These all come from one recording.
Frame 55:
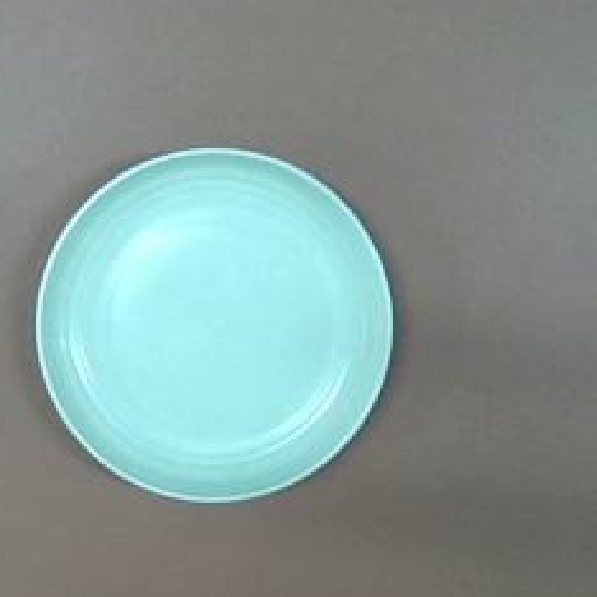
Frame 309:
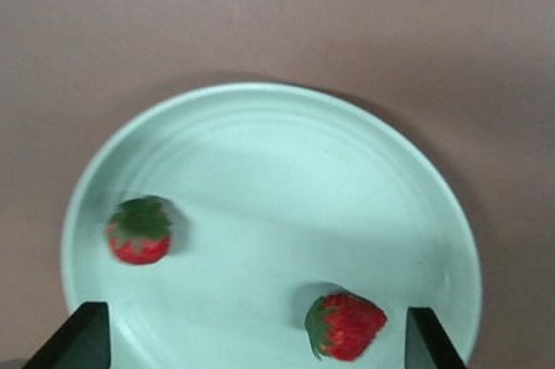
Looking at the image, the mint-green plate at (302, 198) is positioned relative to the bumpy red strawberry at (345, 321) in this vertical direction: up.
